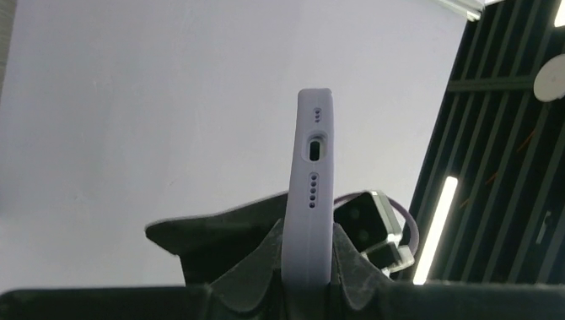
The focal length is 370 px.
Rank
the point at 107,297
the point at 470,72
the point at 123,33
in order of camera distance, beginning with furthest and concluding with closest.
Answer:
the point at 470,72
the point at 123,33
the point at 107,297

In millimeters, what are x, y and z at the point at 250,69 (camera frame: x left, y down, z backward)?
(67, -196, -815)

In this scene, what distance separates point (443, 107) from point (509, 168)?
0.817 m

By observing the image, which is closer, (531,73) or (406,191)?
(406,191)

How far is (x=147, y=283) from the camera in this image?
84.1cm

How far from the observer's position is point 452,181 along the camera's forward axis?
242.1 cm

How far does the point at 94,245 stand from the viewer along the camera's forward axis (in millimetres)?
804

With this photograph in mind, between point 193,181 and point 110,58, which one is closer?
point 110,58

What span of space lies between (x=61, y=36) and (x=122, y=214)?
0.365 meters

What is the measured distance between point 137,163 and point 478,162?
2.178m

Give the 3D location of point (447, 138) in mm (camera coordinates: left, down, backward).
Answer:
(-1224, -164, -2616)

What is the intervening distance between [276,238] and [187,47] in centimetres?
73.8

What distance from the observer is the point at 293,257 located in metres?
0.090

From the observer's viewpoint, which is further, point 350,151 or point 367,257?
point 350,151

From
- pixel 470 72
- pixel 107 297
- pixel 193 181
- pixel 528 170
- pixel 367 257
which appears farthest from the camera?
pixel 470 72

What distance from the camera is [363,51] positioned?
863mm

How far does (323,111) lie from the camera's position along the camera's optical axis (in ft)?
0.384

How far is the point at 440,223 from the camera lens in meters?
2.444

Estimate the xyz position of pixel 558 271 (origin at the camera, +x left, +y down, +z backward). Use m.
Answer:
(-1.321, 0.531, -1.602)

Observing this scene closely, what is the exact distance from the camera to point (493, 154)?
2.144 meters

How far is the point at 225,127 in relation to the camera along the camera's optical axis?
82.2 centimetres

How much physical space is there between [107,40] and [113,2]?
0.237ft

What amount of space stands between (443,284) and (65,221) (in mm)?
890
